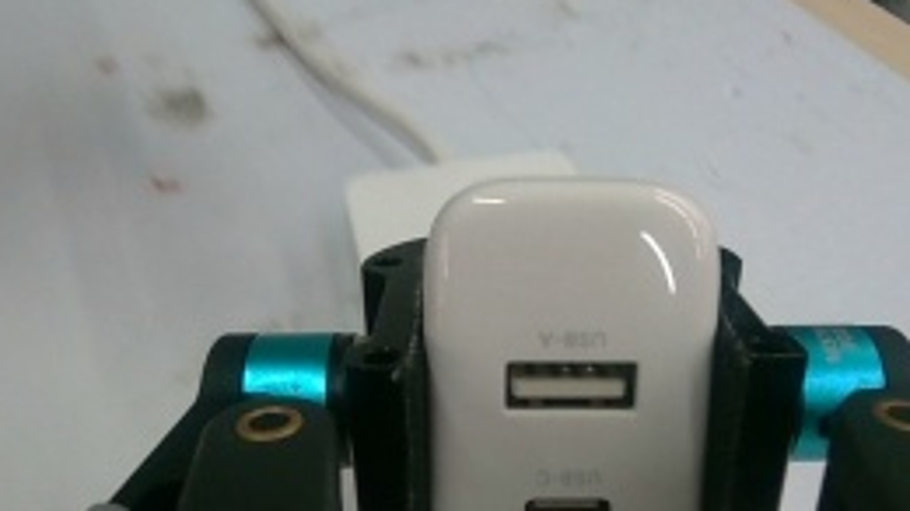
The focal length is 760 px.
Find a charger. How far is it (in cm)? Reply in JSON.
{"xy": [572, 411], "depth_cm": 8.8}
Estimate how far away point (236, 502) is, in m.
0.066
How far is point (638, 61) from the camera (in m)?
0.387
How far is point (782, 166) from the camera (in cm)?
34.1
